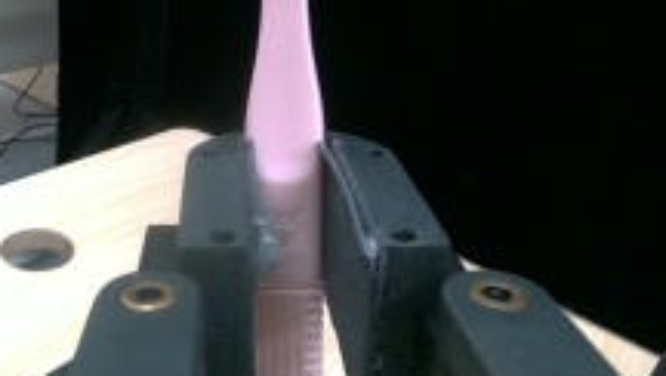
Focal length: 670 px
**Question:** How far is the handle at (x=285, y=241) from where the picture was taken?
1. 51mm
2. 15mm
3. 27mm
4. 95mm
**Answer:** 4

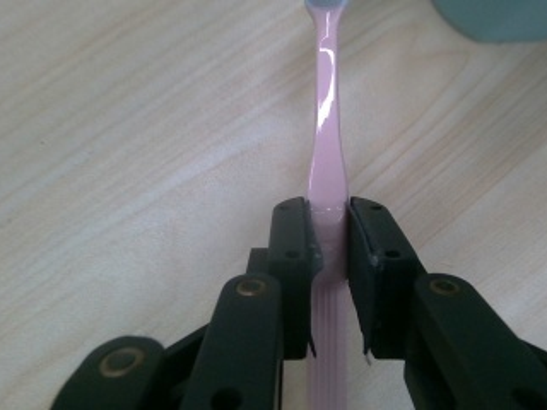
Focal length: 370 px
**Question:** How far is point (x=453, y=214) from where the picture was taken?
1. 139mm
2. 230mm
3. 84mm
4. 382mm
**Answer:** 1

